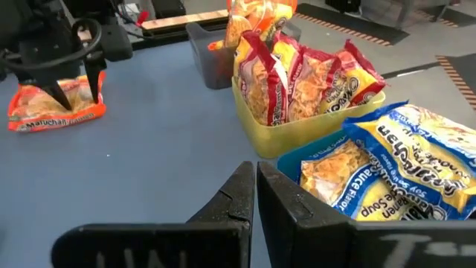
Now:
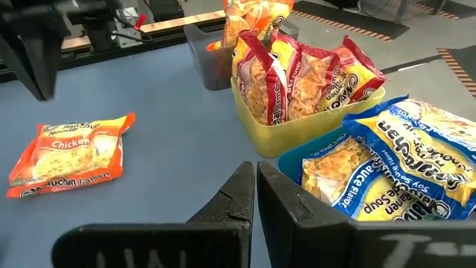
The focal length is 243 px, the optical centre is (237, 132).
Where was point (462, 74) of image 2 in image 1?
[459, 81]
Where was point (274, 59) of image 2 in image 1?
[276, 61]
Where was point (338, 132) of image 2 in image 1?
[337, 135]
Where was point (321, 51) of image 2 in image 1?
[323, 54]
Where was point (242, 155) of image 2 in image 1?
[241, 155]
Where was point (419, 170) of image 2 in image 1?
[416, 175]
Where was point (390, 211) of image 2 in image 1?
[387, 215]
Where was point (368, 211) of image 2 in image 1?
[365, 214]
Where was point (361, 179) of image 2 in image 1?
[359, 183]
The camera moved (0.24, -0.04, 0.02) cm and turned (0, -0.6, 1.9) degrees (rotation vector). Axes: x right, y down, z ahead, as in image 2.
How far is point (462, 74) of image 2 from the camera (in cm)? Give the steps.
In image 1: (459, 81)
Lens distortion: small
Corrected for the turn = (459, 81) rotated by (0, 0.6, -1.9) degrees = (462, 73)
Shift in y = 73 - 74 = -1 px, too small to triangulate
Estimated depth ≈ 188.8 cm
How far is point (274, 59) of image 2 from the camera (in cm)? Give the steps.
In image 1: (276, 61)
Lens distortion: small
Corrected for the turn = (276, 61) rotated by (0, 0.6, -1.9) degrees = (276, 60)
Shift in x = 276 - 274 = 2 px, too small to triangulate
Estimated depth ≈ 25.6 cm
